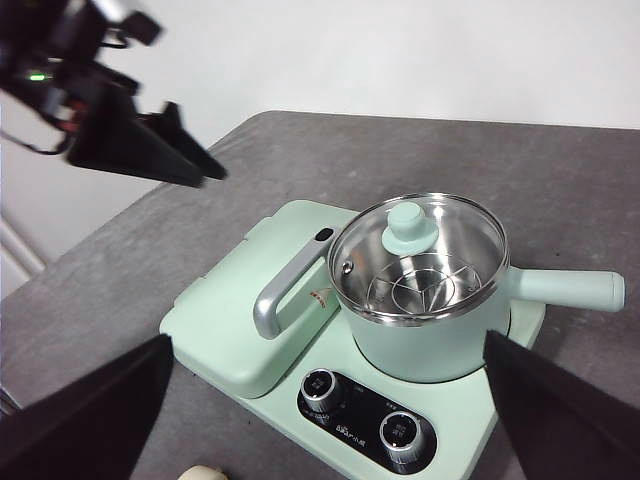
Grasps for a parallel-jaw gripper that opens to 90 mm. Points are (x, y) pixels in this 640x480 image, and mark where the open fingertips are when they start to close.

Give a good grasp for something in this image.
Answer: [[373, 454], [443, 427]]

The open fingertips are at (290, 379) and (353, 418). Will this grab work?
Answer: Yes

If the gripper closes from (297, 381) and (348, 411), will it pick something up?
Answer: Yes

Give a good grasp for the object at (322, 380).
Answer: [[300, 414], [344, 374]]

